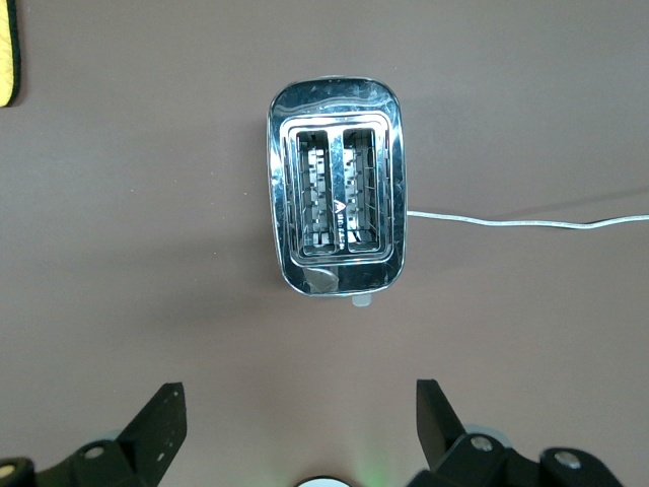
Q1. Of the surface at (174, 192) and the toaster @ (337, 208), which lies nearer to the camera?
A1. The toaster @ (337, 208)

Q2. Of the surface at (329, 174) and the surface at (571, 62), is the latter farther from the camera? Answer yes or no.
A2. Yes

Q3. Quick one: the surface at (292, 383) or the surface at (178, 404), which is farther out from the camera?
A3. The surface at (292, 383)

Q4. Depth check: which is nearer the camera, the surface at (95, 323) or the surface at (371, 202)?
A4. The surface at (371, 202)

